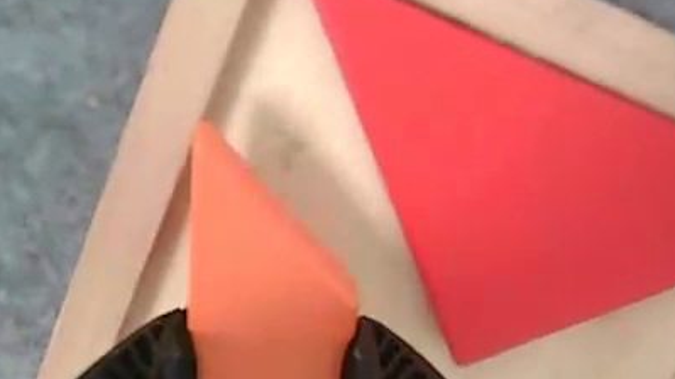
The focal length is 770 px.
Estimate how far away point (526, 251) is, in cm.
12.4
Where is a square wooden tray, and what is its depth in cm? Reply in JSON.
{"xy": [198, 32], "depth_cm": 11.3}
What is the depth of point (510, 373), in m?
0.14
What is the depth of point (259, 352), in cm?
11.7
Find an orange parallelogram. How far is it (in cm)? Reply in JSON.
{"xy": [257, 307], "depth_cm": 11.4}
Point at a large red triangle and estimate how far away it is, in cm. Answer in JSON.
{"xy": [530, 178], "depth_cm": 12.1}
